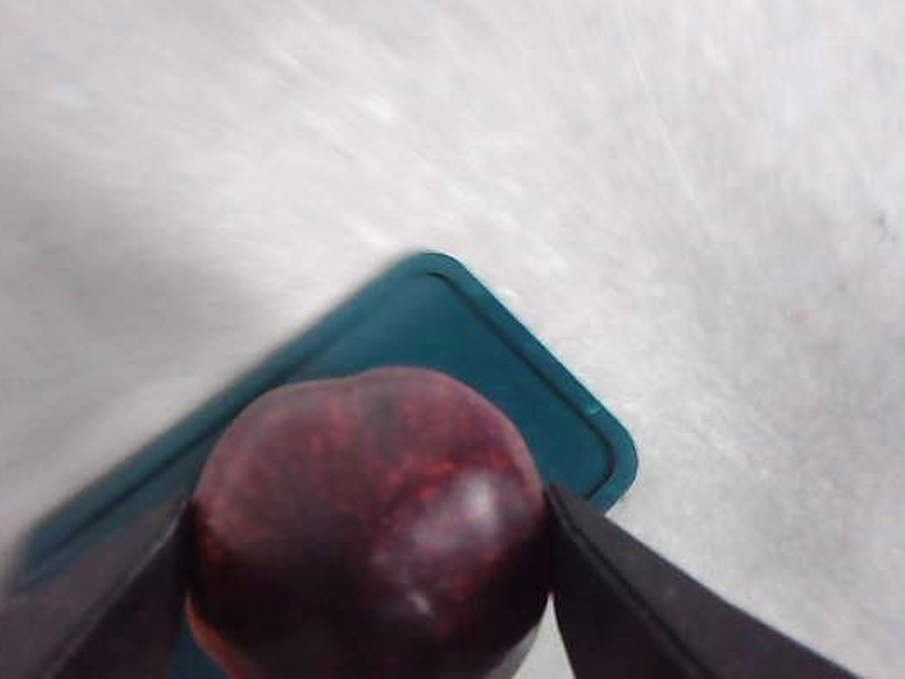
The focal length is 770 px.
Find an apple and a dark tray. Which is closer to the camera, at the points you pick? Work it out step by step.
Apple: pixel (370, 510), depth ~ 10.8 cm
Dark tray: pixel (428, 315), depth ~ 41.0 cm
Comparison: 10.8 < 41.0
Closer to the camera: apple
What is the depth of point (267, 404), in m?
0.13
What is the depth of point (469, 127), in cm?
46.7
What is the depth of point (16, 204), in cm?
40.8
